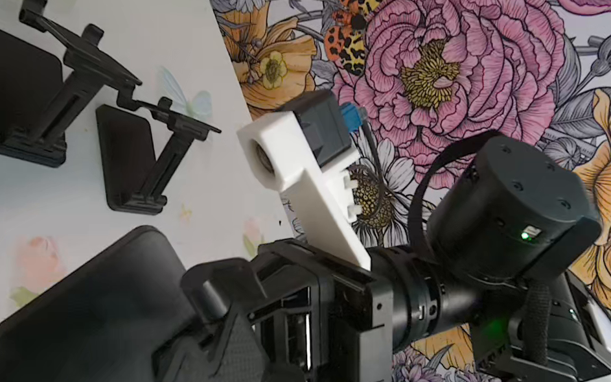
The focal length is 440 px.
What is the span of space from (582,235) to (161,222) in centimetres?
43.6

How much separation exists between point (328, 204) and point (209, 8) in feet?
2.223

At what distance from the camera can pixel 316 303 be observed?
20.5cm

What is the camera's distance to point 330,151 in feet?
0.718

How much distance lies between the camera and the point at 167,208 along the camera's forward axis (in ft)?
1.767

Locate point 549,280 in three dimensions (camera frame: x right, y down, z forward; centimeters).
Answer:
(13.8, 4.8, 24.5)

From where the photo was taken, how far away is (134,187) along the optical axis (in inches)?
19.29

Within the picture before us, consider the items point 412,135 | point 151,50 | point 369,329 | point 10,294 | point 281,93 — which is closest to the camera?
point 369,329

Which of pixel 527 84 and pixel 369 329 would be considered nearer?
pixel 369 329

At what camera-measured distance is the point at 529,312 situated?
25.0cm

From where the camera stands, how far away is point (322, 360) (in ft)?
0.687

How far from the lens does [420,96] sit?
743 mm

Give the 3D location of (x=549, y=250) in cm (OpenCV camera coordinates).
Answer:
(12.8, 3.0, 22.7)

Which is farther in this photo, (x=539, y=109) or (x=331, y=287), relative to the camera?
(x=539, y=109)

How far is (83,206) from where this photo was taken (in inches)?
17.24

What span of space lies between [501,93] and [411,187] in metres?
0.198

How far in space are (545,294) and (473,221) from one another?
0.227 ft

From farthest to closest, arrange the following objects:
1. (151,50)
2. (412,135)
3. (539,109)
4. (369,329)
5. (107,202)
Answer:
1. (412,135)
2. (539,109)
3. (151,50)
4. (107,202)
5. (369,329)

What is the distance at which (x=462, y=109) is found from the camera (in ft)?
2.363

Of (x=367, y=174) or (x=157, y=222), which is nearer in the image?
(x=157, y=222)

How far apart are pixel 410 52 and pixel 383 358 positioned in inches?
24.52

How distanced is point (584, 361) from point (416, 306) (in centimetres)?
12.9

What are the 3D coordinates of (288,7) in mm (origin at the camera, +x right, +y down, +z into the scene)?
(-32, -309, 813)
